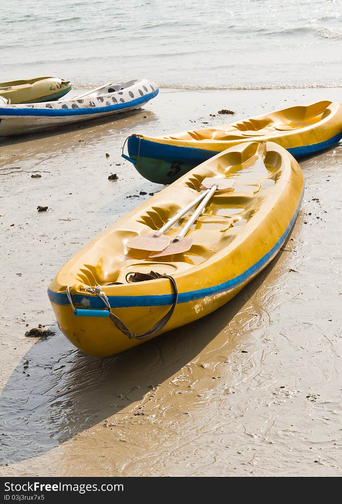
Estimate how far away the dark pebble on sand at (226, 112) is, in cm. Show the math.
Opposite edges: (217, 111), (234, 112)
Actual size ~ 28.0 cm
Apparent size = sqrt((234 - 217)**2 + (112 - 111)**2) = 17 px
Focal length ~ 560 px
Depth = focal length * actual size / apparent size = 560 * 28.0 / 17 = 922.4 cm
